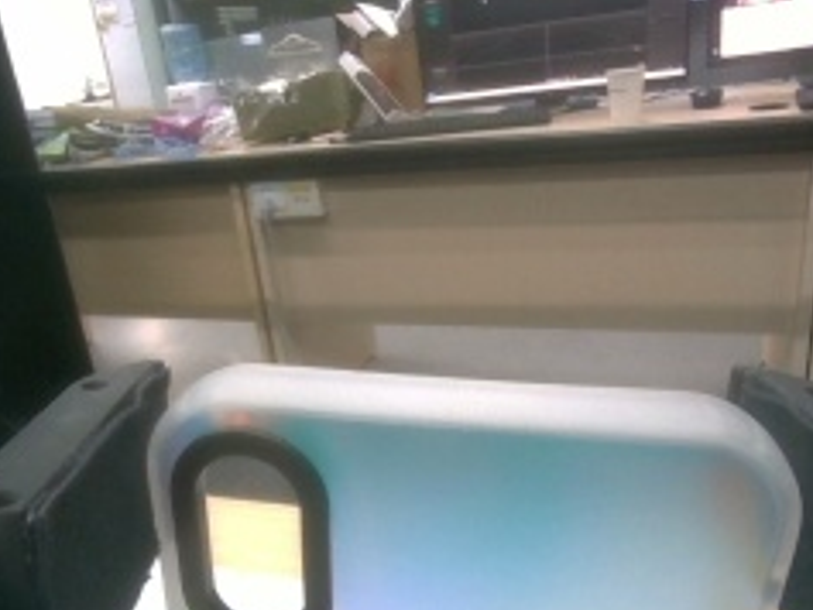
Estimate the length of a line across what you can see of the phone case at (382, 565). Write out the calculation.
Actual size ≈ 7.0 cm
Endpoints: (162, 565), (787, 565)
Size in pixels = 787 - 162 = 625 px
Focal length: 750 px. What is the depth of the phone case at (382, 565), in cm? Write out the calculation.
Distance = focal length * actual size / size in pixels = 750 * 7.0 / 625 = 8.4 cm
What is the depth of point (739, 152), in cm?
132.0
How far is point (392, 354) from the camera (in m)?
2.318
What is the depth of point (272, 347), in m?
1.880
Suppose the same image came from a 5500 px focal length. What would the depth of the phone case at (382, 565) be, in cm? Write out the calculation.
Distance = focal length * actual size / size in pixels = 5500 * 7.0 / 625 = 61.6 cm
